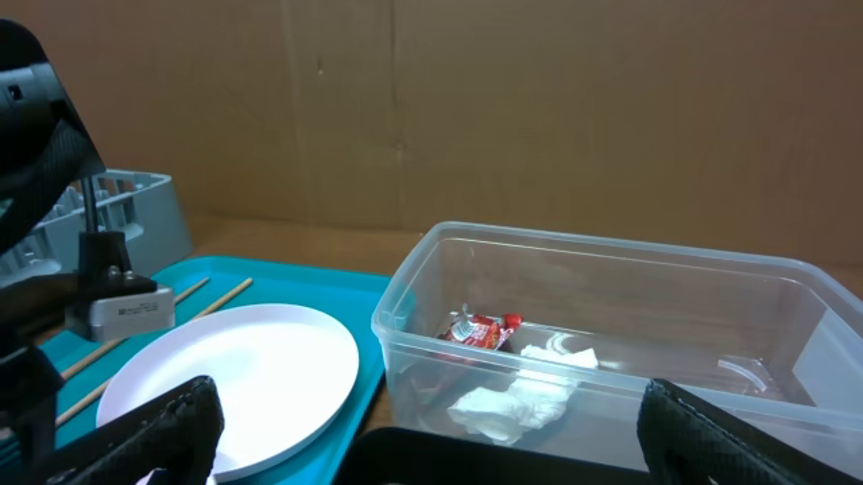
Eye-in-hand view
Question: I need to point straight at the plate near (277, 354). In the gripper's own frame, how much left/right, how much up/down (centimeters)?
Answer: 13.1 centimeters to the left / 17.5 centimeters down

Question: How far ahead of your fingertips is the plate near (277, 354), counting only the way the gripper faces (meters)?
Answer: 0.229 meters

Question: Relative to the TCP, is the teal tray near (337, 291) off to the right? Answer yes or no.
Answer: No

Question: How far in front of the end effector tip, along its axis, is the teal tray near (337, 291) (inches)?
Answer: 13.6 inches

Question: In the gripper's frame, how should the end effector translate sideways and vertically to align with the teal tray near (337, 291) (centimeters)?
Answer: 10.2 centimeters to the left / 18.2 centimeters down

